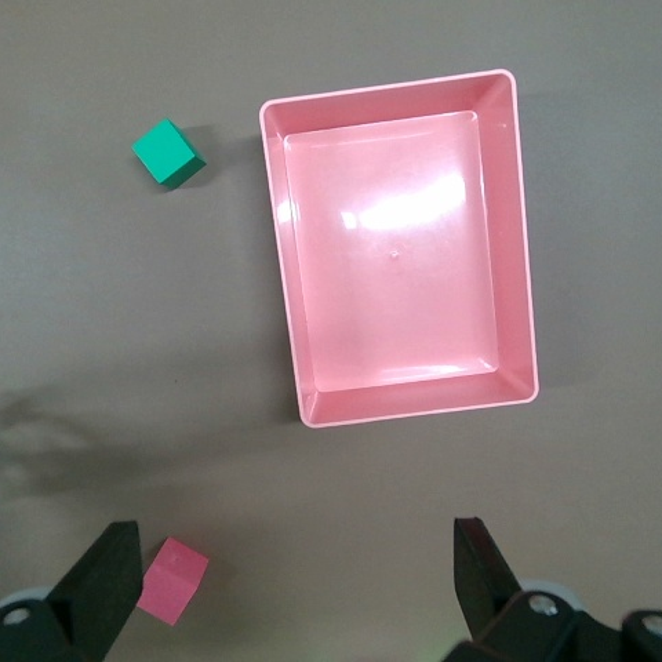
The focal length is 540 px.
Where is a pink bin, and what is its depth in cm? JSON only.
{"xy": [395, 179], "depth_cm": 60.3}
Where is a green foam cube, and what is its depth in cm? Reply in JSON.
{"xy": [166, 151], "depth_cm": 55.5}
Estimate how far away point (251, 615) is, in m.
0.689
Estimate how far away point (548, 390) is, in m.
0.637
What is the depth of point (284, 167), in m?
0.591
